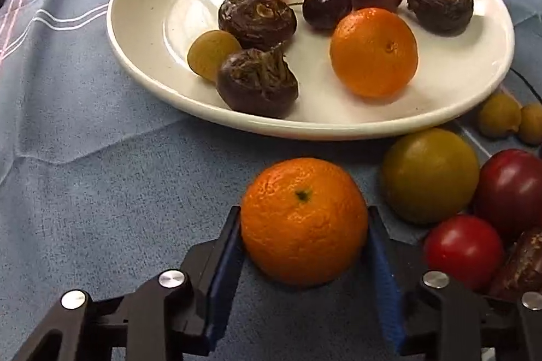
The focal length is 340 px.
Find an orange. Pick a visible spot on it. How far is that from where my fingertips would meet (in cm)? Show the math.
Where the fingertips would meet: pixel (302, 220), depth ≈ 13.1 cm
Orange: pixel (305, 209), depth ≈ 10.0 cm
Forward = object depth − fingertip depth = 10.0 − 13.1 = -3.1 cm
Right of the fingertips ≈ 0.1 cm
Down from the fingertips ≈ -1.2 cm
Distance = √(forward² + right² + down²) = √((-3.1)² + 0.1² + (-1.2)²) = 3.3 cm
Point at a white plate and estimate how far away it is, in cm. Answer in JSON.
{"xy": [165, 2], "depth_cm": 20.6}
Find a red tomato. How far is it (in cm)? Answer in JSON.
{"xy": [465, 248], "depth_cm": 9.9}
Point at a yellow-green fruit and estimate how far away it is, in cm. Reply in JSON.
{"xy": [429, 172], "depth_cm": 11.4}
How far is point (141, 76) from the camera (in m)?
0.129
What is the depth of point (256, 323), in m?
0.107
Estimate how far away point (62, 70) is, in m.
0.180
